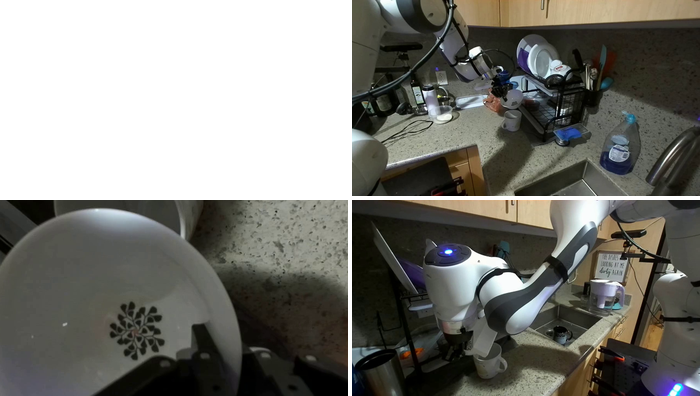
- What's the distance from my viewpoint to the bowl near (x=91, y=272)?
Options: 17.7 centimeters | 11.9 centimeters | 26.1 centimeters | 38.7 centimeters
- 17.7 centimeters
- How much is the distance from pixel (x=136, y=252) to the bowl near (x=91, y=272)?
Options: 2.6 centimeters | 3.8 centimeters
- 3.8 centimeters
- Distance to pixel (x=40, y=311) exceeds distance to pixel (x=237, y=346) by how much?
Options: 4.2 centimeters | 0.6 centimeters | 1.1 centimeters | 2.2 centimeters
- 4.2 centimeters
